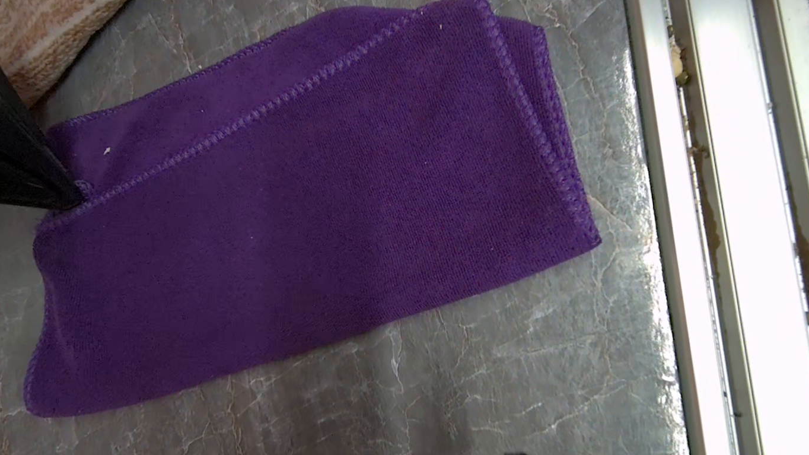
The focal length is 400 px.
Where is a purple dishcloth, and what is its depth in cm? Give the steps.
Pixel: (341, 183)
Opposite edges: (233, 55), (324, 343)
Size in pixels = sqrt((324 - 233)^2 + (343 - 55)^2) = 302 px
Actual size: about 15.7 cm
Distance = focal length * actual size / size in pixels = 400 * 15.7 / 302 = 20.8 cm
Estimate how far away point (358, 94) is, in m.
0.198
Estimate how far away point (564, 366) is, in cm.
16.5
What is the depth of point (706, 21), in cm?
16.4
